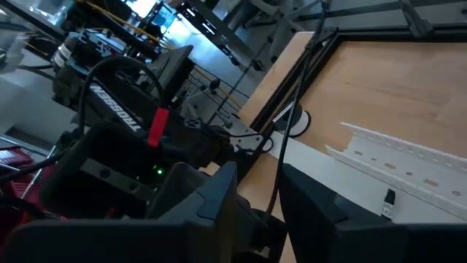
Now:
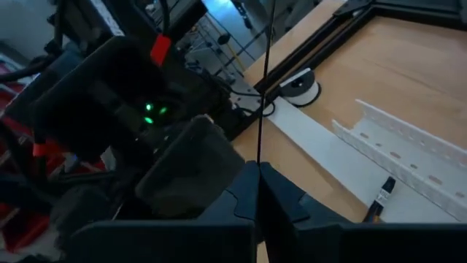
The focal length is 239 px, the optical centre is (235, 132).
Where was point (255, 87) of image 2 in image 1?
[250, 126]
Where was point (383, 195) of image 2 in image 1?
[387, 208]
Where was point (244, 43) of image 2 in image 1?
[234, 81]
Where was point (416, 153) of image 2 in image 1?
[408, 161]
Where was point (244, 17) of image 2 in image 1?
[230, 57]
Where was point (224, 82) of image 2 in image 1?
[222, 129]
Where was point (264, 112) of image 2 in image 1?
[264, 149]
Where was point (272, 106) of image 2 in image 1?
[270, 141]
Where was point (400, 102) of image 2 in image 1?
[382, 115]
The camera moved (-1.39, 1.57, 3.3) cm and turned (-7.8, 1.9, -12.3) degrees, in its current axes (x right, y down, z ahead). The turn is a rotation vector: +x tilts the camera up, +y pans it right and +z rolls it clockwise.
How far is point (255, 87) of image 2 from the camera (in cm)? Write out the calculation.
Match in image 1: (250, 126)
Lens distortion: small
With the camera's turn undone = (250, 126) rotated by (7.8, -1.9, 12.3) degrees = (247, 96)
Shift in y = 96 - 87 = 9 px, too small to triangulate
Depth by eye ≈ 53.1 cm
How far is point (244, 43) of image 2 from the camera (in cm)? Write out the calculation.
Match in image 1: (234, 81)
Lens distortion: small
With the camera's turn undone = (234, 81) rotated by (7.8, -1.9, 12.3) degrees = (241, 46)
Shift in x = 241 - 244 = -3 px, too small to triangulate
Depth by eye ≈ 239.3 cm
